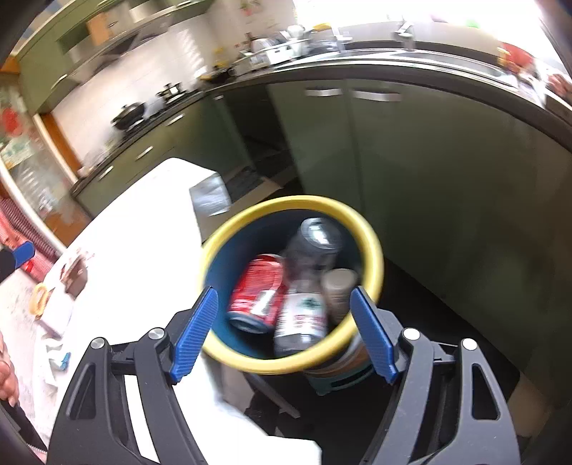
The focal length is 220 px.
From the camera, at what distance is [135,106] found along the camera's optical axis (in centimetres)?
119.2

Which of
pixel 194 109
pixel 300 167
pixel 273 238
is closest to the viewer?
pixel 273 238

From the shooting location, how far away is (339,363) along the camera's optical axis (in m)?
0.392

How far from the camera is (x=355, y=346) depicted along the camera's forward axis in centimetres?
37.9

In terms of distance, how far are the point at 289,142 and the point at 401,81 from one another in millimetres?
616

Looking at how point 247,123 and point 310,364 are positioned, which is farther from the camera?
point 247,123

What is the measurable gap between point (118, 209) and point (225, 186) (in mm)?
1376

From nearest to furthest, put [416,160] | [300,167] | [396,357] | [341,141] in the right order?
[396,357]
[416,160]
[341,141]
[300,167]

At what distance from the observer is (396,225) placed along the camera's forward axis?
0.641 m

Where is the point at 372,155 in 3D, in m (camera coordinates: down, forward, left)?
(-0.216, 0.543, -0.244)

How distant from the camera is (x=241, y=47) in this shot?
121.8cm

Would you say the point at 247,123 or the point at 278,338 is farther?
the point at 247,123

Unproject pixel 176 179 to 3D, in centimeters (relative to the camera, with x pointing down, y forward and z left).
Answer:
(-11.4, 40.5, 22.0)

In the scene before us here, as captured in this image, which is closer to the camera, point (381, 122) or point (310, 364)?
point (310, 364)

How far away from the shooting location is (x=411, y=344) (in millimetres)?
63

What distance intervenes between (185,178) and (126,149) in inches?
49.14

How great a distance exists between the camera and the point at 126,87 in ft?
4.015

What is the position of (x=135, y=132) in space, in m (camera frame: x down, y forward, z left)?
(-0.773, 1.253, 1.124)

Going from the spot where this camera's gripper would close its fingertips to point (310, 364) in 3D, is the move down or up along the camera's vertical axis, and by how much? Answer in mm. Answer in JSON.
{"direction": "down", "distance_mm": 73}

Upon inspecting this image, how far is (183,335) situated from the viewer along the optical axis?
0.241 ft

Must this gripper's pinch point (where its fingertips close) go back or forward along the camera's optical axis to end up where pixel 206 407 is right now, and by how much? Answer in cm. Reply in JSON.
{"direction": "forward", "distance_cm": 2.2}

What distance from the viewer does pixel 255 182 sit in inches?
64.26

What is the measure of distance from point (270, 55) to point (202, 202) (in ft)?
3.057

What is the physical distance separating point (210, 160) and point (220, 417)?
1692 millimetres

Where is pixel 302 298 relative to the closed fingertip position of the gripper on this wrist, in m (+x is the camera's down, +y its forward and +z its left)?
(0.054, 0.171, -0.026)

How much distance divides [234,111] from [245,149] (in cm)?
34.1

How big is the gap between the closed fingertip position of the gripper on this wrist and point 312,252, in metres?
0.141
